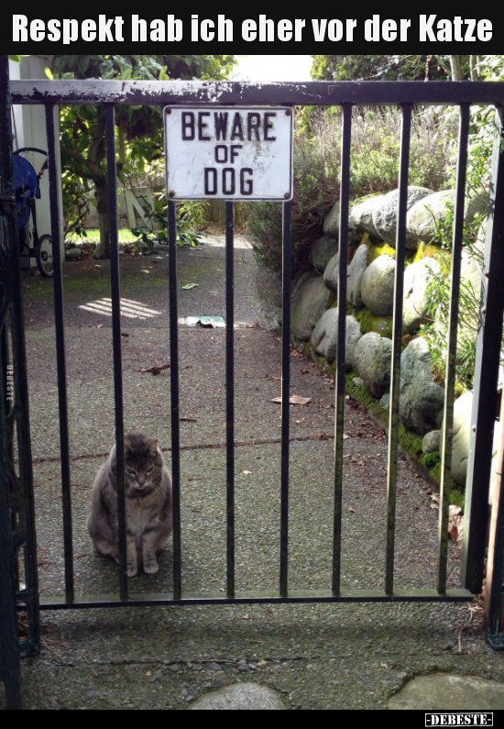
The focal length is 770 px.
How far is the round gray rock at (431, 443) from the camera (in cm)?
399.2
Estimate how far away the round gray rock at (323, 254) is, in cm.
667.6
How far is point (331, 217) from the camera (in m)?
6.363
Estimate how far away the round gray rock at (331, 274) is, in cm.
627.3
